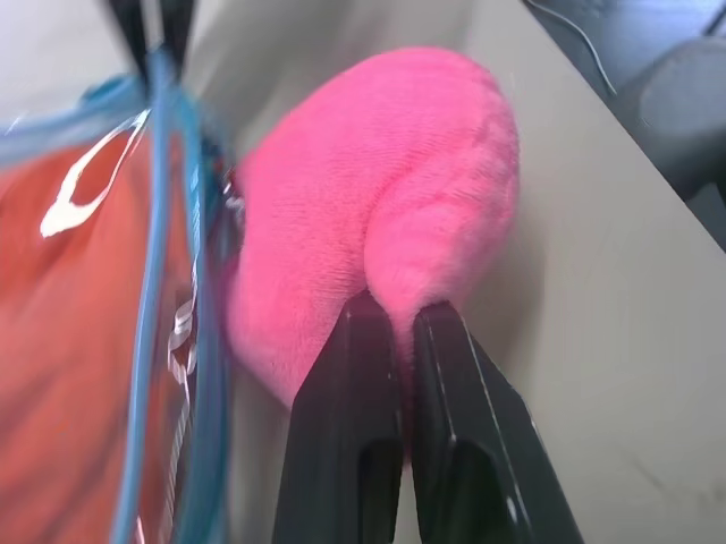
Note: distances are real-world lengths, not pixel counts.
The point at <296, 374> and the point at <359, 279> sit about 2.4 cm from each other.
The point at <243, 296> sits 10.9 cm from the camera.
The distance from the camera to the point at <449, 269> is 8.0 cm.
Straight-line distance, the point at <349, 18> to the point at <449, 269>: 18.4 cm.
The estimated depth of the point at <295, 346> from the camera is 9.7 cm.
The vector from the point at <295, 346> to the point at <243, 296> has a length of 2.1 cm.
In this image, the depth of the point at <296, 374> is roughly 9.5 cm.
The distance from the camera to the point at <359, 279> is 9.4 cm.
